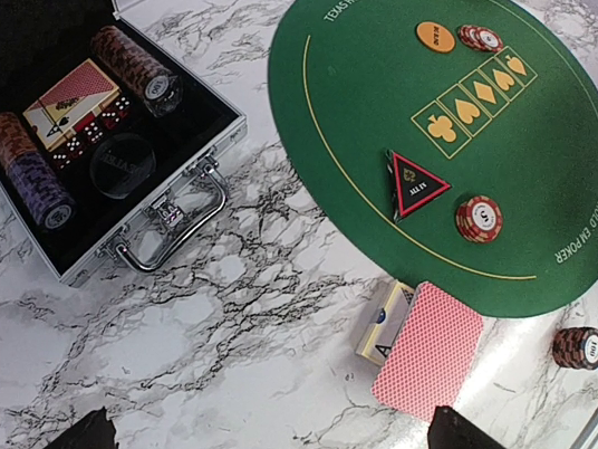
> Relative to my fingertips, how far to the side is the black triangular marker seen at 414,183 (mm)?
Right: 128 mm
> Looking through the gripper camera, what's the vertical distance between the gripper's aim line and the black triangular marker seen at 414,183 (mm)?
Up: 2 mm
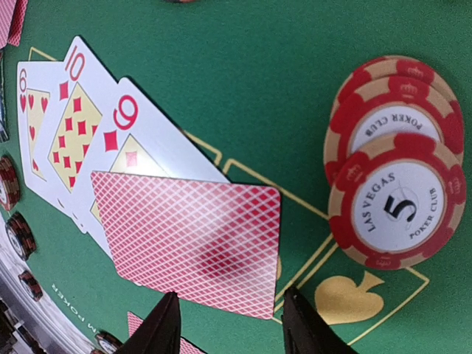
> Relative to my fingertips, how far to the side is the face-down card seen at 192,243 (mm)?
Left: 16 mm
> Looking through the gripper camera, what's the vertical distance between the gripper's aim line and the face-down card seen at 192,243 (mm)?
Up: 19 mm
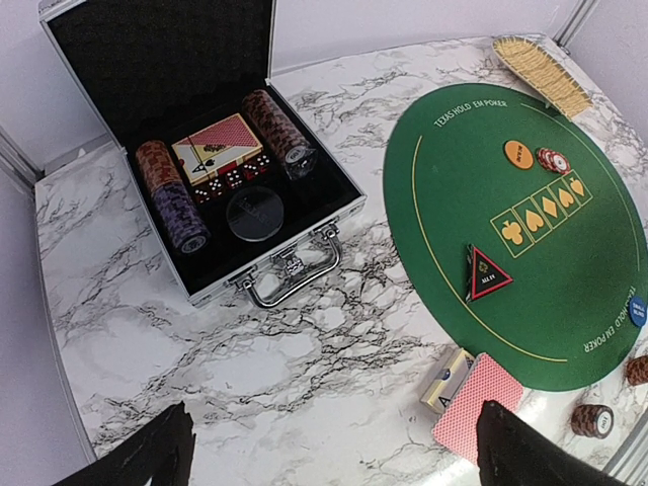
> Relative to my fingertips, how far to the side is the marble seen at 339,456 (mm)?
Right: 8 mm
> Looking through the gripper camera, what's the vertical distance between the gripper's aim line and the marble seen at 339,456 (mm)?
Down: 207 mm
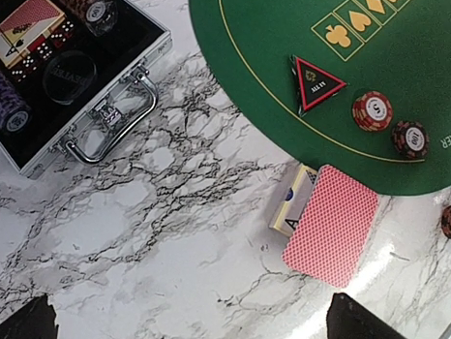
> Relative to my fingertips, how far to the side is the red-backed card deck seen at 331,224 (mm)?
Right: 123 mm
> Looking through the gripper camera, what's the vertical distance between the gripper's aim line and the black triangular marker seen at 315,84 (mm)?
Up: 16 mm
